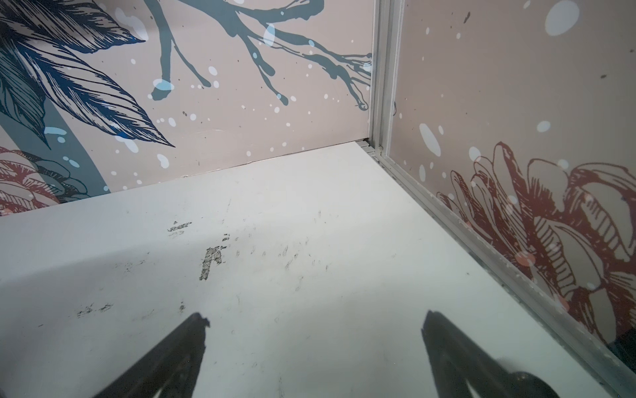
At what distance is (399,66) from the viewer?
0.415 metres

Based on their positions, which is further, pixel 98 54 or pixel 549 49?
pixel 98 54

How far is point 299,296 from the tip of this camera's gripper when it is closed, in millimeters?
138

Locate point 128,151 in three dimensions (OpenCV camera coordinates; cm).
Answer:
(-35.6, -7.9, 42.1)

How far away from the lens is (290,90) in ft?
1.444

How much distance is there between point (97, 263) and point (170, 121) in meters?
0.250

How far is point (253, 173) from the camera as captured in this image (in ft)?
1.373

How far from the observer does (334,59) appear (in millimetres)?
430

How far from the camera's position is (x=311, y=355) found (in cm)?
18.4

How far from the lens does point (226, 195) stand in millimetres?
370

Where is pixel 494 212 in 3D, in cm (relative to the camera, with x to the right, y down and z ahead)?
(23.1, 2.1, 29.1)

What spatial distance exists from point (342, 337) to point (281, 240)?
128 millimetres

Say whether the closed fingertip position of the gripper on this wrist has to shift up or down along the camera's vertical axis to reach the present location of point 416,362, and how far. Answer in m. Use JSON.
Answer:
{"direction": "down", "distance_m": 0.071}

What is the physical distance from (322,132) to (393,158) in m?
0.168

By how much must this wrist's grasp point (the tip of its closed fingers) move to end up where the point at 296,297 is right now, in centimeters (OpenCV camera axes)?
(-1.9, 4.5, 13.0)

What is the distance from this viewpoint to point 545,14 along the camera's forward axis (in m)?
0.197

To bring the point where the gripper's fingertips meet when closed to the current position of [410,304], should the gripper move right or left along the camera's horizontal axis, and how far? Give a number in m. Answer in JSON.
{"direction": "right", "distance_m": 0.089}

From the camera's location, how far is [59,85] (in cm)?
35.3

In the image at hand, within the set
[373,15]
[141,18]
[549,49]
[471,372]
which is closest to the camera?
[471,372]

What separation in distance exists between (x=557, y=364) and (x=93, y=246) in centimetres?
50.5

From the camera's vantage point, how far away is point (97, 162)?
416mm

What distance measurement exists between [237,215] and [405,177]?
1.046ft

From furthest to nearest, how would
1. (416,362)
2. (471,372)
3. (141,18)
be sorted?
(141,18) → (416,362) → (471,372)

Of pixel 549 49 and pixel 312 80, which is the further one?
pixel 312 80

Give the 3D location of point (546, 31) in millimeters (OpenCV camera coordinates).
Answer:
(205, -137, 199)

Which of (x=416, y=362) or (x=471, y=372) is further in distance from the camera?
(x=416, y=362)

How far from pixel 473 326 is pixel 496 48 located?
267 millimetres
